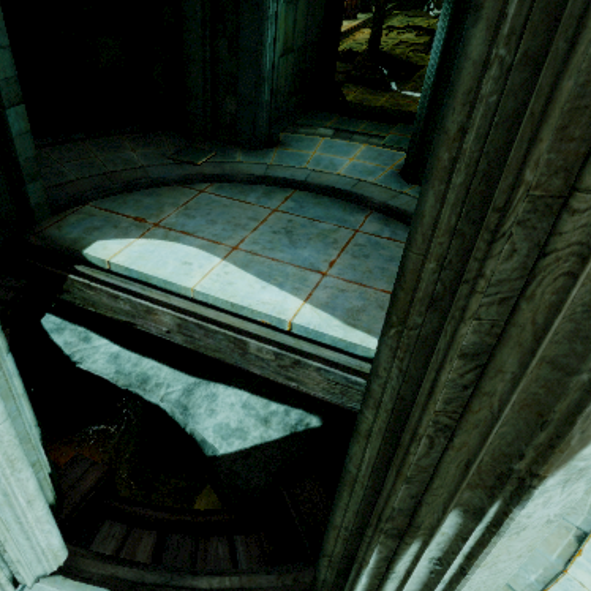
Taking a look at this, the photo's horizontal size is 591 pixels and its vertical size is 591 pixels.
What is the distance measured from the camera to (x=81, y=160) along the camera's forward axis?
36.1ft

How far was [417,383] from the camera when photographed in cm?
244

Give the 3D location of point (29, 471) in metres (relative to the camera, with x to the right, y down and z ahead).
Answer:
(-1.87, 1.23, 3.21)

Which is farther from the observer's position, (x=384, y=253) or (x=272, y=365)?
(x=384, y=253)

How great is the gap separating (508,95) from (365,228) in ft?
25.9

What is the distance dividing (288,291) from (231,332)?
3.84 ft

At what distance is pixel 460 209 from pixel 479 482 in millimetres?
1453

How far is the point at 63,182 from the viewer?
10062 millimetres

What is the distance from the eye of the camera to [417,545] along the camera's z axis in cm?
302

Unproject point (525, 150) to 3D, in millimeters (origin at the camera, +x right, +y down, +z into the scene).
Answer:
(701, -435, 1758)

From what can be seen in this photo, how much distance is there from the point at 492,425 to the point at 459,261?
804mm

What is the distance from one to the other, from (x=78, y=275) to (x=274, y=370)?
3.58 metres

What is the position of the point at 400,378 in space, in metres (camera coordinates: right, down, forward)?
(0.49, 0.42, 2.50)

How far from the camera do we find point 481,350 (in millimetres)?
2215

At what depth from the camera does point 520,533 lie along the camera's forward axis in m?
2.75

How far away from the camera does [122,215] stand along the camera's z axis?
927 cm

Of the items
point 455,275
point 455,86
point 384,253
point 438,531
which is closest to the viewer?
point 455,86

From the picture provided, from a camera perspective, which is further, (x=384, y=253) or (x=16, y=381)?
(x=384, y=253)

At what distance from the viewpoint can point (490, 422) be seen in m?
2.35

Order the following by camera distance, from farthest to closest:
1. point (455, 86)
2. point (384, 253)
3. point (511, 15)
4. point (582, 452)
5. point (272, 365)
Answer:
point (384, 253) → point (272, 365) → point (582, 452) → point (455, 86) → point (511, 15)

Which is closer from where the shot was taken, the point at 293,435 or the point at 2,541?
the point at 2,541

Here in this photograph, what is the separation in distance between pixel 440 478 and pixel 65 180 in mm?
9843

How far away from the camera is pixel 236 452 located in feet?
25.4
